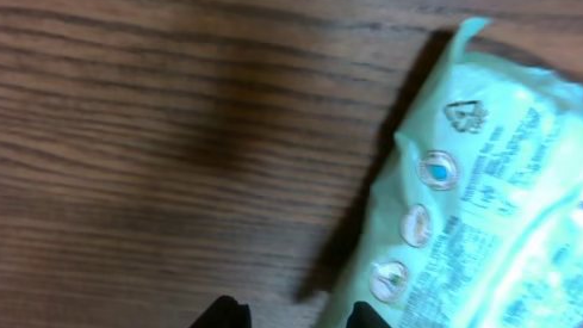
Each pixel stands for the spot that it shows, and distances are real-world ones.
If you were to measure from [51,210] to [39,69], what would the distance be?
4.7 cm

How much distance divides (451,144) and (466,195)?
0.049 feet

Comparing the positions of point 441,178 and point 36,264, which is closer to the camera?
point 441,178

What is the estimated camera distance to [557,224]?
109mm

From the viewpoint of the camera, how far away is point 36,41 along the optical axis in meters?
0.121

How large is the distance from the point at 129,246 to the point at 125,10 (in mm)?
79

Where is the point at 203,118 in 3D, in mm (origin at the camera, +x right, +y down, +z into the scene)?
(-29, -15, 127)

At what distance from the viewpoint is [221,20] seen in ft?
0.394

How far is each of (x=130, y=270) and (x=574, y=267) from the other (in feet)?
0.478

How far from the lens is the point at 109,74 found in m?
0.124

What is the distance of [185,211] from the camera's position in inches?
5.29

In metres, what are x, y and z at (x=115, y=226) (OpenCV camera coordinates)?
(-0.062, 0.022, 0.136)

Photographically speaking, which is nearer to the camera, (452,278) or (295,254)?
(452,278)

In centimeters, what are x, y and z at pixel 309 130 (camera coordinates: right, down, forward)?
(0.6, -1.1, 12.8)

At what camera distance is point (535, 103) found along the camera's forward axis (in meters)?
0.104

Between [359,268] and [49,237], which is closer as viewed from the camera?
[359,268]

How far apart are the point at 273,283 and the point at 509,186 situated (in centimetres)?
8.4

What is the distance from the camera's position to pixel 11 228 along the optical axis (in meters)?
0.136

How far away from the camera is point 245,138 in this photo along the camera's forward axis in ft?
0.421

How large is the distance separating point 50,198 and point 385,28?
0.410 feet

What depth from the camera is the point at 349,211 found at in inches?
5.28
